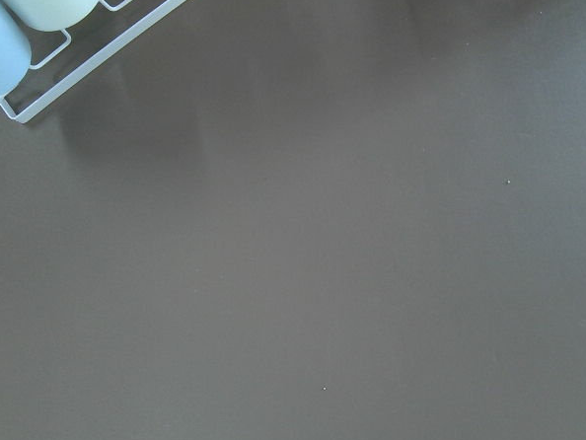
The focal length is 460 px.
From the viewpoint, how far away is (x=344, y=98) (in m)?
0.40

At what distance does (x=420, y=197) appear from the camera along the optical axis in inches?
15.38

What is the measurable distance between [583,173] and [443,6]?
18.6 centimetres

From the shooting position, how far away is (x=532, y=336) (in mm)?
375

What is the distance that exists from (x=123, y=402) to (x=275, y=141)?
0.26 metres

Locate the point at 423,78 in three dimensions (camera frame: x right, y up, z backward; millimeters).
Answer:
(113, 122, -398)

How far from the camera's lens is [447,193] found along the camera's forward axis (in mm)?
389

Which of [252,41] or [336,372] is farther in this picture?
[252,41]

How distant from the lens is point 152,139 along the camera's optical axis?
0.41 m

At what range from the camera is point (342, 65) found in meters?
0.40

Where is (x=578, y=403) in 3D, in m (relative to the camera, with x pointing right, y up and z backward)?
(0.234, -0.151, -0.370)

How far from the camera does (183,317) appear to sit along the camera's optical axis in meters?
0.40

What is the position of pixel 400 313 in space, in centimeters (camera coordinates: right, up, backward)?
(9.0, -7.9, -38.5)

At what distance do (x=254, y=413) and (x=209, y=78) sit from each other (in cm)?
29.4

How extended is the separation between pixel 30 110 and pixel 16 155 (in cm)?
4.2

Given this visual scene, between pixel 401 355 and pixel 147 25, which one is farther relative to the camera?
pixel 147 25

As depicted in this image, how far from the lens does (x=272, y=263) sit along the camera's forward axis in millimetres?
395

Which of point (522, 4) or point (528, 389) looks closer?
point (528, 389)

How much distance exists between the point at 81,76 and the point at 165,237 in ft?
0.54

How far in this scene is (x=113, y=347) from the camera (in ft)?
1.31

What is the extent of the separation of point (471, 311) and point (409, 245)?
2.92 inches
